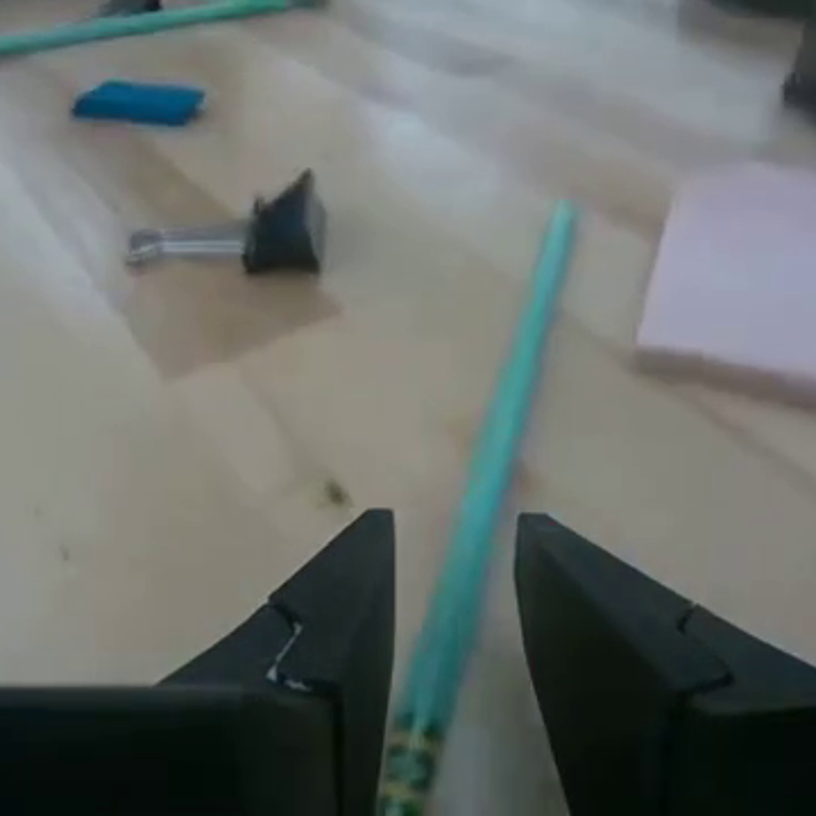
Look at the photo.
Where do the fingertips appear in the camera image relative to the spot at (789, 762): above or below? above
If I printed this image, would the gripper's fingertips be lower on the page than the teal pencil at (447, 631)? no
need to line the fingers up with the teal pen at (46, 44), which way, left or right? left
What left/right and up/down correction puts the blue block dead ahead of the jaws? left 11.1 cm, up 7.0 cm
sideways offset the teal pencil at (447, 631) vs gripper left 0.1 cm
